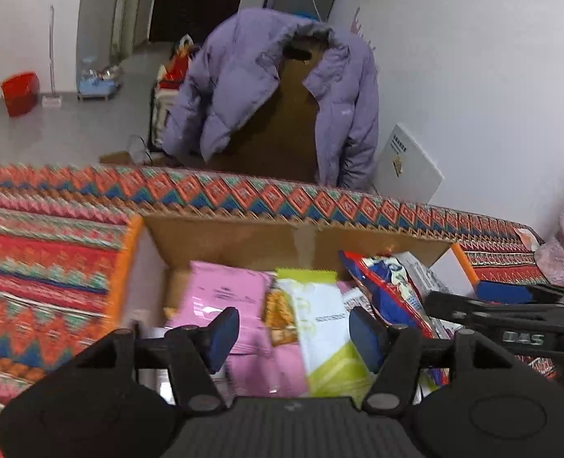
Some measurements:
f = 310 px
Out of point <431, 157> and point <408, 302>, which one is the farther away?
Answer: point <431, 157>
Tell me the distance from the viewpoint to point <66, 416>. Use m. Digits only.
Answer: 0.043
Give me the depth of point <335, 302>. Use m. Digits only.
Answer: 0.235
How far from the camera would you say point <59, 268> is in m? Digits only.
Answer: 0.236
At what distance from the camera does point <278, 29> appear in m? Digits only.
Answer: 0.760
